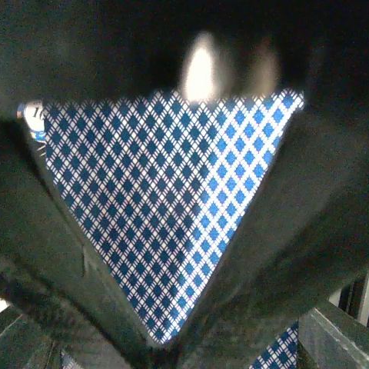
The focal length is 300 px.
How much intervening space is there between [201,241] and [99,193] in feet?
0.090

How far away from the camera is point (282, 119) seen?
0.228ft

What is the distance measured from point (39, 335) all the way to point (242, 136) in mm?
65

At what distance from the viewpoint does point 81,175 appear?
2.88 inches

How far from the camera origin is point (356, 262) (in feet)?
0.102

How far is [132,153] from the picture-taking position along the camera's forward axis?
0.072 m

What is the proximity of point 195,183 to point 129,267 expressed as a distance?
27mm

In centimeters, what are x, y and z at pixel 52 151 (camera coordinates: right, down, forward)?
(-3.3, -0.8, 7.3)

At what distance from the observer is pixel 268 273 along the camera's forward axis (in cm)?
3.6

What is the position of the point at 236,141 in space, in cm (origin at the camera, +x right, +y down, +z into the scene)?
(1.2, -1.0, 7.1)

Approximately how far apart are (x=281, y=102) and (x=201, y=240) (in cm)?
3.7

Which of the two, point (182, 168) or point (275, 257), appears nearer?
point (275, 257)

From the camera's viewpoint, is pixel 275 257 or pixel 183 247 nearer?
pixel 275 257

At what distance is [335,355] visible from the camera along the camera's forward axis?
0.064 m

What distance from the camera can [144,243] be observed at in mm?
74

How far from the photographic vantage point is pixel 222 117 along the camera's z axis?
0.231ft

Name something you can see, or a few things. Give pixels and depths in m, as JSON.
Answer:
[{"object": "top blue-lattice card", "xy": [163, 192], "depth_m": 0.073}]
